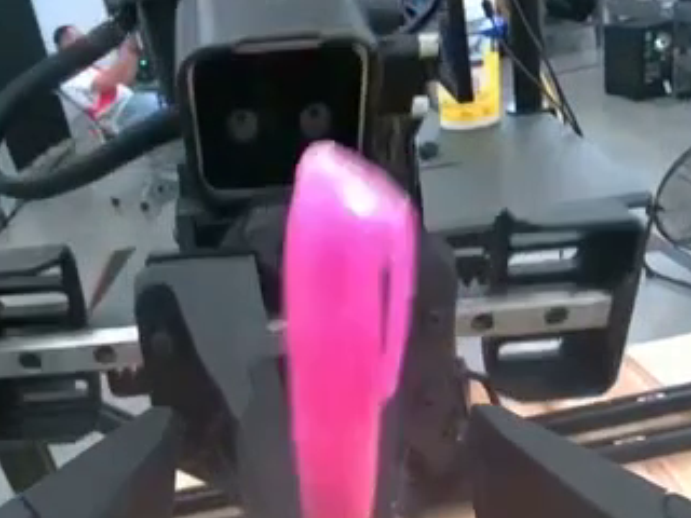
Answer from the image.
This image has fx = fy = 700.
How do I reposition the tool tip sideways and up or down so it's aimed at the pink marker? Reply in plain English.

Adjust 0.000 metres right and 0.036 metres up.

